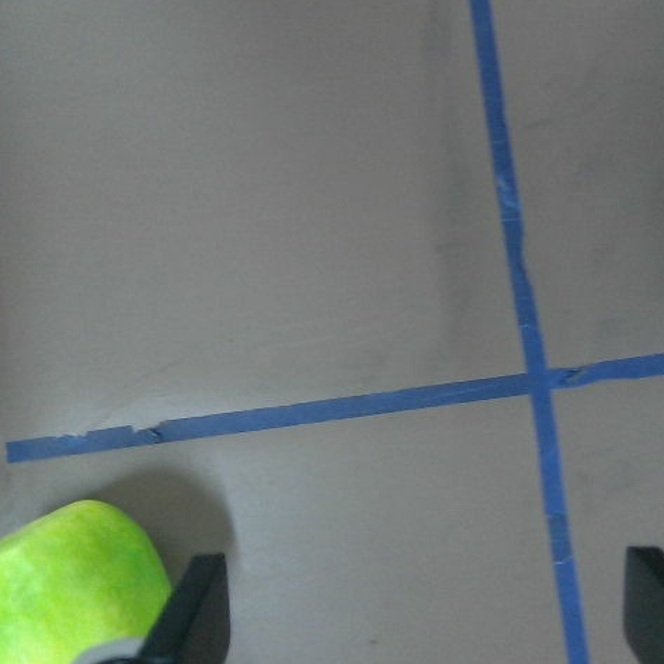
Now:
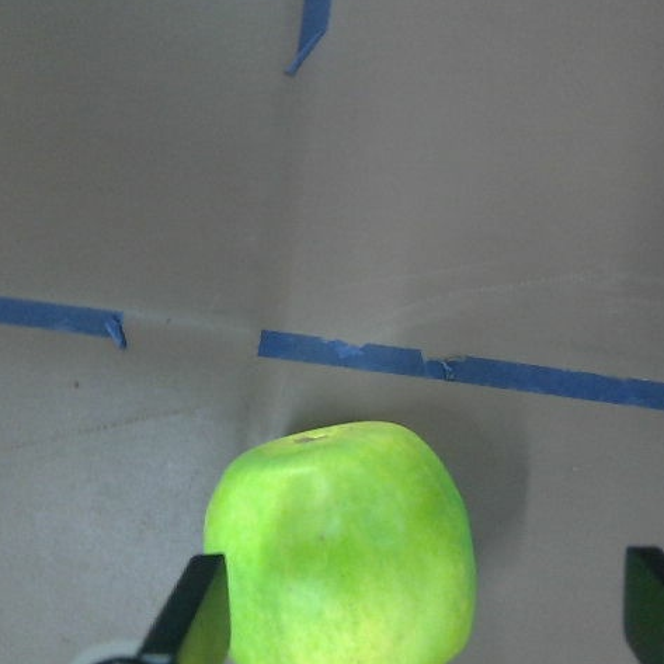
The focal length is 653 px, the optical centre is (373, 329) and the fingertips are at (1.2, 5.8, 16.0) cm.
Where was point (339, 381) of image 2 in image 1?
[73, 466]
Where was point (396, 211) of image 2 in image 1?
[86, 323]
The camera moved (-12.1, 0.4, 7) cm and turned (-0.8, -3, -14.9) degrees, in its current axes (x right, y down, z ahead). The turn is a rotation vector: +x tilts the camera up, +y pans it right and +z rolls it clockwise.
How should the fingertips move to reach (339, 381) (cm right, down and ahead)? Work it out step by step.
Match in image 1: (73, 466)
Lens distortion: small
Corrected for the turn = (73, 466) rotated by (0.8, 3, 14.9) degrees = (91, 378)
Shift in x = 91 - 339 = -248 px
Pixels from centre = 91 - 373 = -282 px
Depth = (focal length · move right - pixels from centre · move ahead) / shift = (653 · (-12.1) - (-282) · 7) / (-248) = (-7901.3 - (-1974)) / (-248) = -5927.3 / (-248) = 23.9 cm
Right of the camera = (x - centre x) · depth / focal length = (339 - 373) · 23.9 / 653 = -1.2 cm
Down from the camera = (y - centre y) · depth / focal length = (381 - 329) · 23.9 / 653 = 1.9 cm
From the fingertips = (right, down, depth) - fingertips = (-1.2, 1.9, 23.9) - (1.2, 5.8, 16.0) = (-2.4, -3.9, 7.9) cm
Between the fingers? no
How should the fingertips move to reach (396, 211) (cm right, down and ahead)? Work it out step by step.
Match in image 1: (86, 323)
Lens distortion: small
Corrected for the turn = (86, 323) rotated by (0.8, 3, 14.9) degrees = (137, 246)
Shift in x = 137 - 396 = -259 px
Pixels from centre = 137 - 373 = -236 px
Depth = (focal length · move right - pixels from centre · move ahead) / shift = (653 · (-12.1) - (-236) · 7) / (-259) = (-7901.3 - (-1652)) / (-259) = -6249.3 / (-259) = 24.1 cm
Right of the camera = (x - centre x) · depth / focal length = (396 - 373) · 24.1 / 653 = 0.8 cm
Down from the camera = (y - centre y) · depth / focal length = (211 - 329) · 24.1 / 653 = -4.4 cm
From the fingertips = (right, down, depth) - fingertips = (0.8, -4.4, 24.1) - (1.2, 5.8, 16.0) = (-0.4, -10.2, 8.1) cm
Between the fingers? no
